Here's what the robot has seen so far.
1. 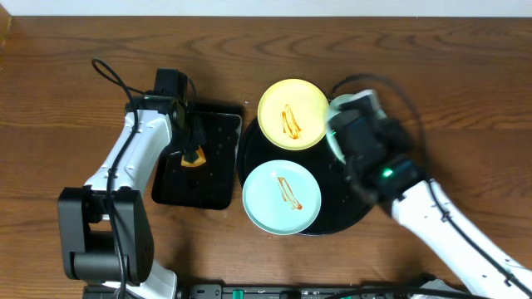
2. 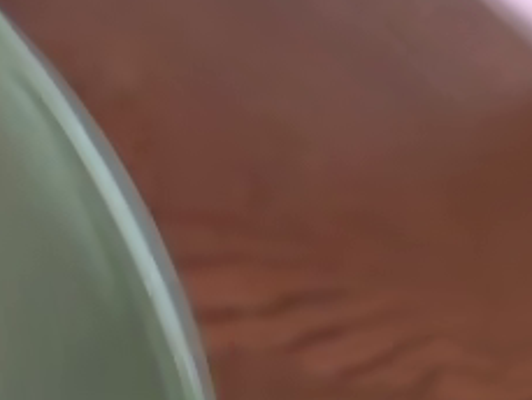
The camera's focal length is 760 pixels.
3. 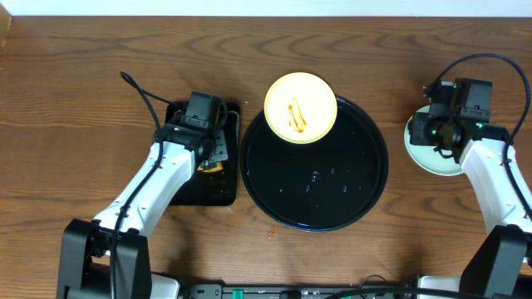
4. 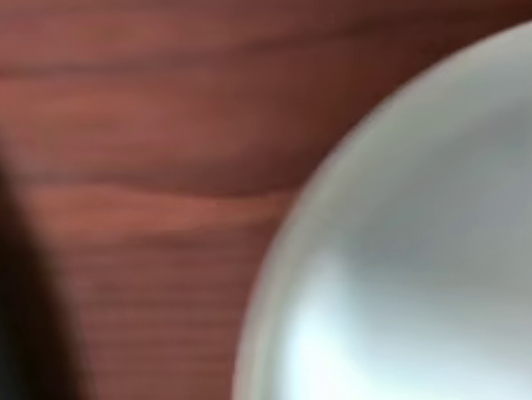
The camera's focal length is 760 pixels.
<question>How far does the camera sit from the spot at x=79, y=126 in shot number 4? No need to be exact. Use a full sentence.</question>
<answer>From where the picture was taken, the spot at x=79, y=126 in shot number 4 is about 20 centimeters away.</answer>
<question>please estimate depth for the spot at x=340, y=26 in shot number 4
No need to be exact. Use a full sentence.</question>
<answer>The range from the camera to the spot at x=340, y=26 in shot number 4 is 20 centimeters.</answer>
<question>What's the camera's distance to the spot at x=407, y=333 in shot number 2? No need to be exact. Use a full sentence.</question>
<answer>The spot at x=407, y=333 in shot number 2 appears at a camera distance of 48 centimeters.</answer>
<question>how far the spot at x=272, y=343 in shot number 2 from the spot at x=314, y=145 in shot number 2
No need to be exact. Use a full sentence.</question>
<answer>The distance from the spot at x=272, y=343 in shot number 2 to the spot at x=314, y=145 in shot number 2 is 13 centimeters.</answer>
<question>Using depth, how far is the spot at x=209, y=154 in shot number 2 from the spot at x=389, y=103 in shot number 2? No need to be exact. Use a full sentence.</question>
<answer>The straight-line distance between the spot at x=209, y=154 in shot number 2 and the spot at x=389, y=103 in shot number 2 is 19 centimeters.</answer>
